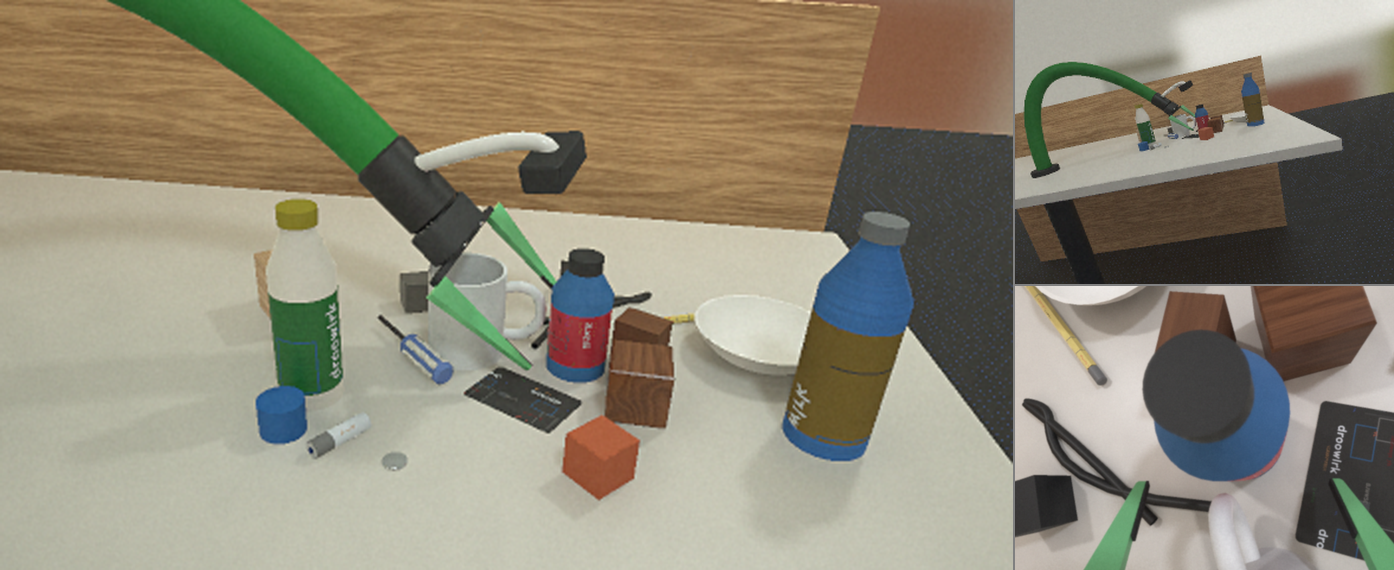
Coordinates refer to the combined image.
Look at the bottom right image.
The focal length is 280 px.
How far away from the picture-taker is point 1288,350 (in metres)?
0.14

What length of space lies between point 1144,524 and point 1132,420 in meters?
0.07

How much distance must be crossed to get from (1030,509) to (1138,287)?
0.499 ft

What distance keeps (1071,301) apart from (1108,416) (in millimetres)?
80

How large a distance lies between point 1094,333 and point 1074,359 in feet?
0.08

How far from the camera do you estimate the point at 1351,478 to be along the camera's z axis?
159mm

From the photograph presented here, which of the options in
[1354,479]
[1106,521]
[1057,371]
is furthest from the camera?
[1057,371]

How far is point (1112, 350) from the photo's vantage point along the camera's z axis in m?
0.21

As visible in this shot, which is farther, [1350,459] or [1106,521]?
[1106,521]

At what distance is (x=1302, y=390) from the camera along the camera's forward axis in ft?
0.58

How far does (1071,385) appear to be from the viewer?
21.8 cm

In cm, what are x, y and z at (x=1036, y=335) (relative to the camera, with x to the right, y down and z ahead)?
(-13.5, -7.5, 23.5)

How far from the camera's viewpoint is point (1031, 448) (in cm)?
21.6

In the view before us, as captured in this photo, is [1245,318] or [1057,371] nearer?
[1245,318]

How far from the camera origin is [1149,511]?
18.1cm

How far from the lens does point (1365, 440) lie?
16.0cm

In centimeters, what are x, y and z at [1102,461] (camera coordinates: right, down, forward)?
(-7.1, 2.4, 20.0)
